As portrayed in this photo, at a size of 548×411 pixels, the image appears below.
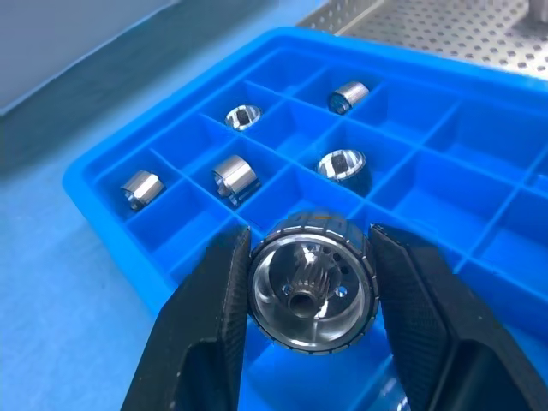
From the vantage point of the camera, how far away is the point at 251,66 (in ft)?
0.956

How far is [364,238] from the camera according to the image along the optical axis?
10.1cm

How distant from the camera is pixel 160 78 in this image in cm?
41.6

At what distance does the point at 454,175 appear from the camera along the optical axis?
0.628ft

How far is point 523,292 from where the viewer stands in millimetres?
139

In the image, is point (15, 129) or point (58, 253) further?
point (15, 129)

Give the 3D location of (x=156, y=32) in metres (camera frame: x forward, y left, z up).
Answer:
(0.514, 0.180, 0.275)

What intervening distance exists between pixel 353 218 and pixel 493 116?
0.376 ft

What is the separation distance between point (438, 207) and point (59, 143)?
39.5cm

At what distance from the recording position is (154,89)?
403 mm

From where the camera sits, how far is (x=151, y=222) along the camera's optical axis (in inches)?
8.83

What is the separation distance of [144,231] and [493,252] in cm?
21.1

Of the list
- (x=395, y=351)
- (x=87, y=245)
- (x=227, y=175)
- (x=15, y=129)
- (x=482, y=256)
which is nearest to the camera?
(x=395, y=351)

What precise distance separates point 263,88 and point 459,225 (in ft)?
0.599

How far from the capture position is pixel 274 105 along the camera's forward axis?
27.8 cm

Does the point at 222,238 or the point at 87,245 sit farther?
the point at 87,245

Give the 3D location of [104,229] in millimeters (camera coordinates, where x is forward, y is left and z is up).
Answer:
(198, 99, -13)
